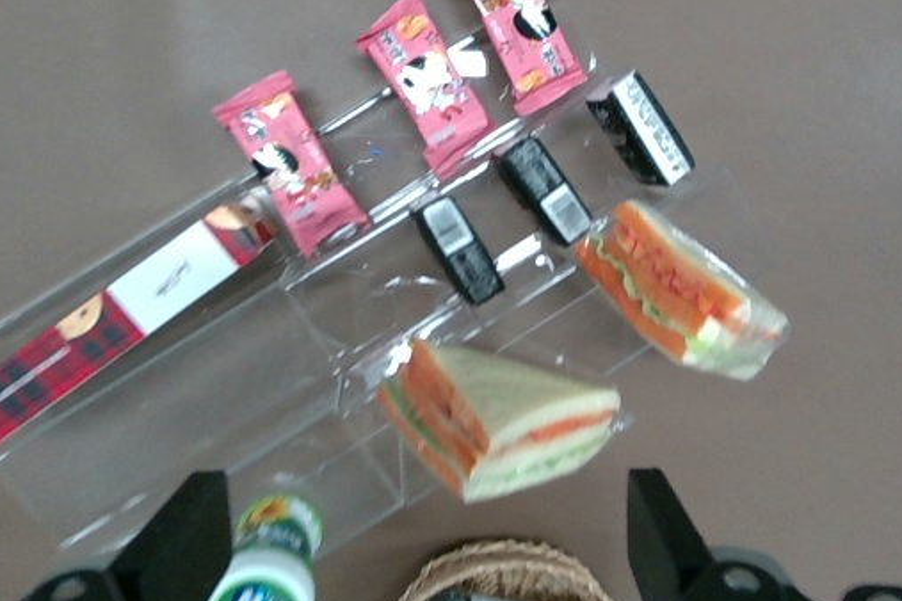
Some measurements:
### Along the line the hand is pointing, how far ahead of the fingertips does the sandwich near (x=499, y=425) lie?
Around 0.167 m

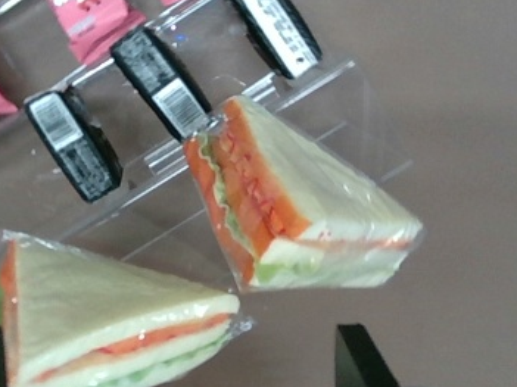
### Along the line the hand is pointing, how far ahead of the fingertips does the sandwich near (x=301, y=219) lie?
Around 0.078 m

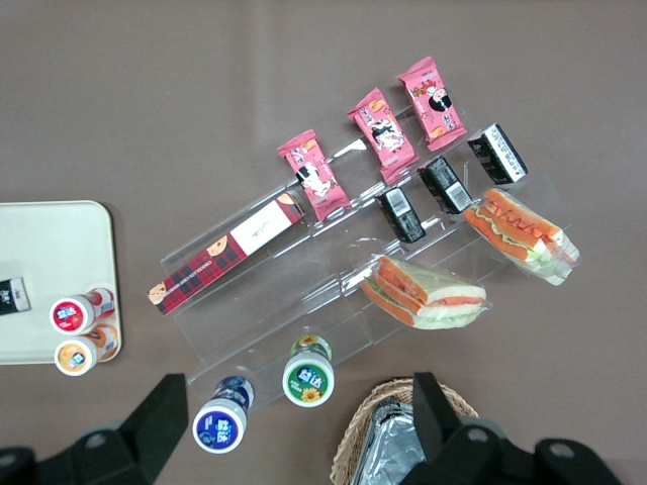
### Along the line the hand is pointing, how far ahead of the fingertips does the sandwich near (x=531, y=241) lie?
Around 0.225 m

